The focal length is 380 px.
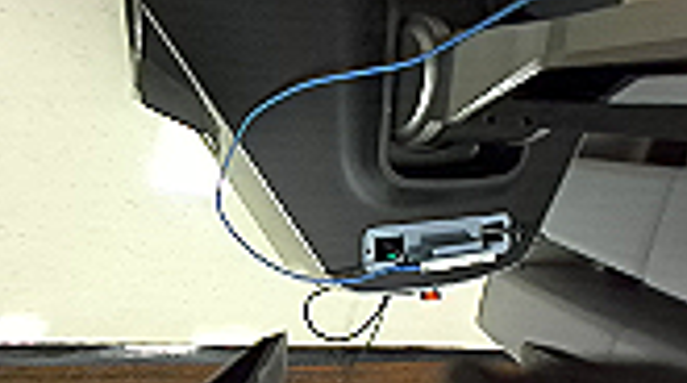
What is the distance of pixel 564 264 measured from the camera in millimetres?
1099

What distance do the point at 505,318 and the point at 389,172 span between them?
0.757 metres

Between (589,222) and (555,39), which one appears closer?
(555,39)

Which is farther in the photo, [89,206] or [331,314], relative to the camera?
[331,314]

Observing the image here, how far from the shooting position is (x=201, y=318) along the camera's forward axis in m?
0.738

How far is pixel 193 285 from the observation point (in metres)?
0.718

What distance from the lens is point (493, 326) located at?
39.39 inches

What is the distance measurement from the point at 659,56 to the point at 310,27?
0.280 m

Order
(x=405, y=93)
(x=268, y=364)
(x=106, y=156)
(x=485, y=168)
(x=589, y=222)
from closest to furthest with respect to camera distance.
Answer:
(x=268, y=364) → (x=405, y=93) → (x=485, y=168) → (x=106, y=156) → (x=589, y=222)

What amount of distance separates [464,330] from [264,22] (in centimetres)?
98.5

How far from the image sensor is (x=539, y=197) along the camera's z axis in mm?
542

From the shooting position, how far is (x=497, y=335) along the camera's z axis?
3.236 ft

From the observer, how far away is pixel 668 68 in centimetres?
23.2

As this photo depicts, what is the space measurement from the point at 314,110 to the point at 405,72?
0.318 feet

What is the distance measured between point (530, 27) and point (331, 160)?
0.690ft

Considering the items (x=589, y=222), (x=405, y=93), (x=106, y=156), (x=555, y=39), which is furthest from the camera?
(x=589, y=222)

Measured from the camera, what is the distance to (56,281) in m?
0.636

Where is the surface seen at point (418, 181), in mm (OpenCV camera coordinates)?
(82, -11, 413)

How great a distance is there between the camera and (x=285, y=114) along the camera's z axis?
0.376 metres

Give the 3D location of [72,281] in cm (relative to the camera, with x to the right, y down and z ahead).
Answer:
(-46.4, 15.4, 64.4)

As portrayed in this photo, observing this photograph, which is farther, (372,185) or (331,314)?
(331,314)

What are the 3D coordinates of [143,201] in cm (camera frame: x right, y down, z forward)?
(-34.9, 1.8, 65.7)

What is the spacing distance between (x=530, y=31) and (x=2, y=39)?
68.8 centimetres
